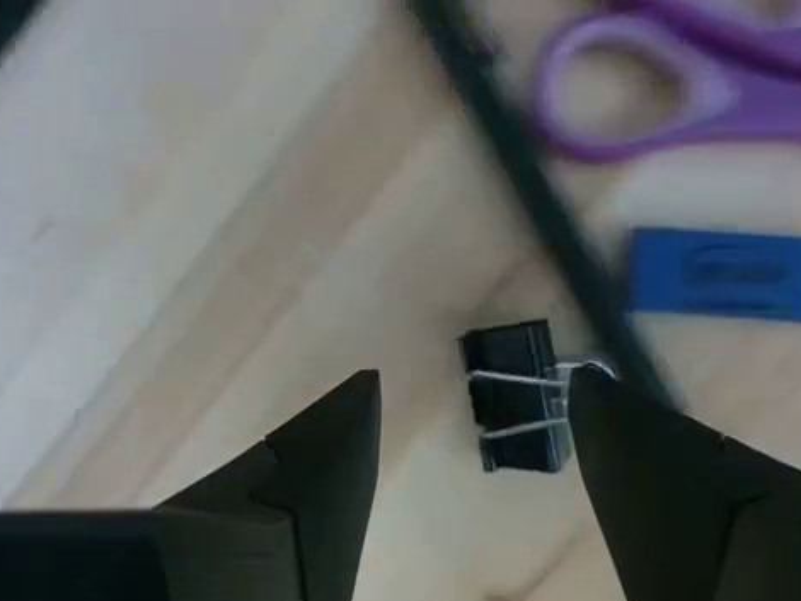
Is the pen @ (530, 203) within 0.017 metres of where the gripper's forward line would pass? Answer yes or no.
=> no
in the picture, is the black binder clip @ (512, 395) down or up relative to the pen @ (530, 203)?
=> down
